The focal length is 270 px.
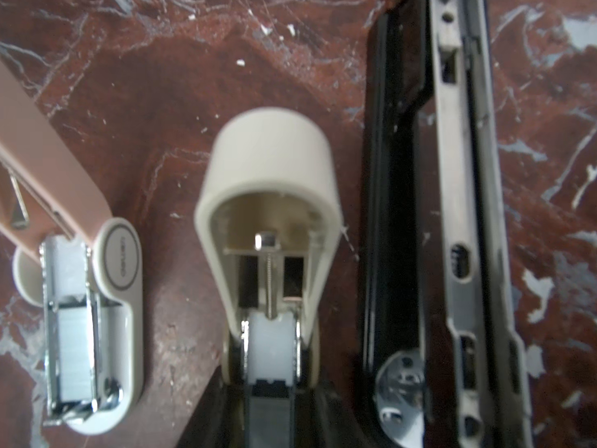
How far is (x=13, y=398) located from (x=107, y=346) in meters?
0.049

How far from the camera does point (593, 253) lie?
11.3 cm

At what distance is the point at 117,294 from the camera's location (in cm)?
8.2

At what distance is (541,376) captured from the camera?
0.348ft

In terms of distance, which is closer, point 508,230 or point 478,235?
point 478,235

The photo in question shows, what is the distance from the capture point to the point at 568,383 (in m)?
0.106

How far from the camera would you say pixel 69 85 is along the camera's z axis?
108 mm

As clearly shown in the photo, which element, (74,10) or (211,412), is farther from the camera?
(74,10)

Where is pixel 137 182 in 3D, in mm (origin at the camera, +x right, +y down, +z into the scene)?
(-66, -16, 105)

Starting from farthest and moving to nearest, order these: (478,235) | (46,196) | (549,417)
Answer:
(549,417) → (478,235) → (46,196)

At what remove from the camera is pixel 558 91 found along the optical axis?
0.121 m

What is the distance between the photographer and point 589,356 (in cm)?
10.8

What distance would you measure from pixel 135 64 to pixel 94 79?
0.062 feet

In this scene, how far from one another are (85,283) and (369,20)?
145 mm

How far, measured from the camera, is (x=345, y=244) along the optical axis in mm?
107

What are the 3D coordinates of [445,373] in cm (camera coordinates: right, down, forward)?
(3.6, 3.5, 7.3)

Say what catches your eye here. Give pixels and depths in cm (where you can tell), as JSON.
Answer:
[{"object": "pink stapler", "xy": [77, 335], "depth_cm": 8.0}, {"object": "cream stapler", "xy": [269, 178]}]
